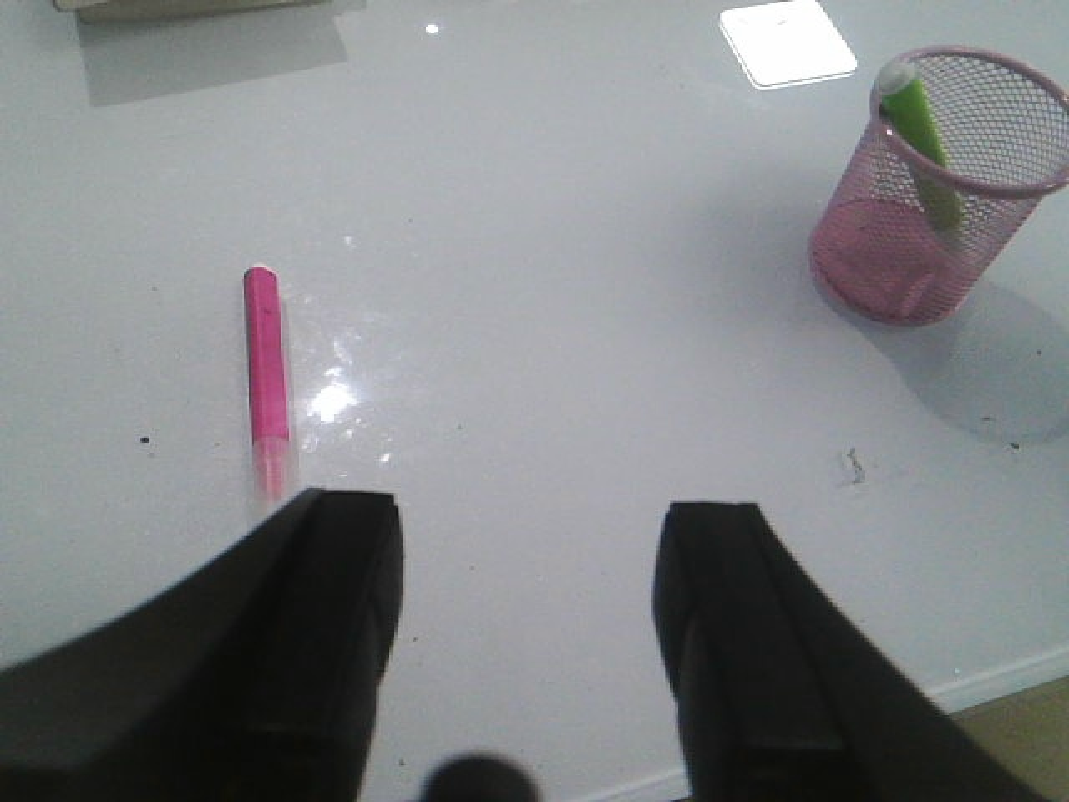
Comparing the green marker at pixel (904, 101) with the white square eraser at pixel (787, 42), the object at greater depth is the white square eraser.
